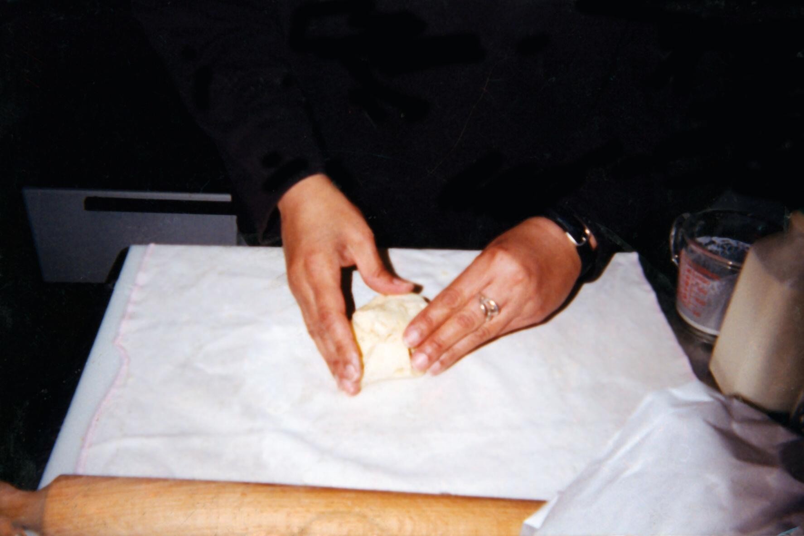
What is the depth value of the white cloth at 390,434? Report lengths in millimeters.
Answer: Estimated at 399 millimeters.
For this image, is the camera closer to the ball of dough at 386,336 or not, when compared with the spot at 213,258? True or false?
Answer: true
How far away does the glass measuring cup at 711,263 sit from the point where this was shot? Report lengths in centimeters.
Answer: 43.8 centimeters, roughly.
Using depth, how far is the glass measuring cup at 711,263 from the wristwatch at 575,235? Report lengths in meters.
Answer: About 0.107 meters apart.
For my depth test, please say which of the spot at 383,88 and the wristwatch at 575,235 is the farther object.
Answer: That's the spot at 383,88.
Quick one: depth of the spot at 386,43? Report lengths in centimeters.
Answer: Estimated at 55.1 centimeters.
